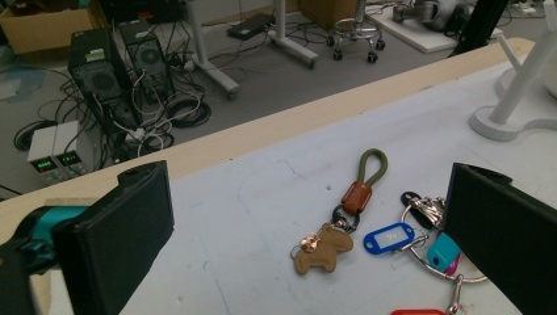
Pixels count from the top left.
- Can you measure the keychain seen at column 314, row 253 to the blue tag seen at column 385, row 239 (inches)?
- 2.7 in
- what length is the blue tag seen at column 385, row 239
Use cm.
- 4.8 cm
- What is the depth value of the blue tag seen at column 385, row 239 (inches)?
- 10.4 in
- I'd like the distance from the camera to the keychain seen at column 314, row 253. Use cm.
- 25.4 cm
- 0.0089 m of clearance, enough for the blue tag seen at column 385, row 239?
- no
